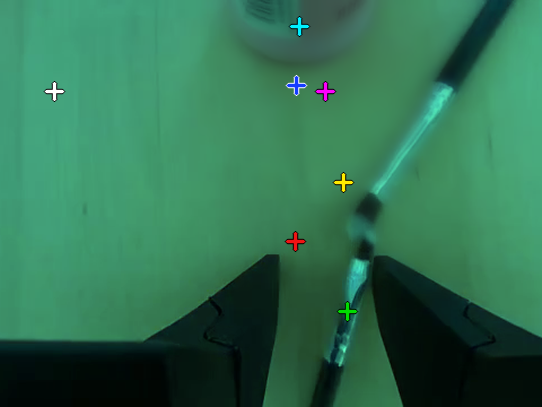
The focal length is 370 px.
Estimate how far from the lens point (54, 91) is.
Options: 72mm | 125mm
125mm
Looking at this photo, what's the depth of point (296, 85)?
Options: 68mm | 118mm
118mm
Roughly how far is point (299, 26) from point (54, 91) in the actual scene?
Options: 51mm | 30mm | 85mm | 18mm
85mm
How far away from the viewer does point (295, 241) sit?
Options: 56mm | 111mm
111mm
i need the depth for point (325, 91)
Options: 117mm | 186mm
117mm
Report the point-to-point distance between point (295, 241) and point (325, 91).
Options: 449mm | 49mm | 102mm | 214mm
49mm
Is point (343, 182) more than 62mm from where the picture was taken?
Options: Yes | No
Yes
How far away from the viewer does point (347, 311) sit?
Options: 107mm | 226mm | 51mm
107mm
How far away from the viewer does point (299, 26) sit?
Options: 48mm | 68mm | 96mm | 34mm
96mm
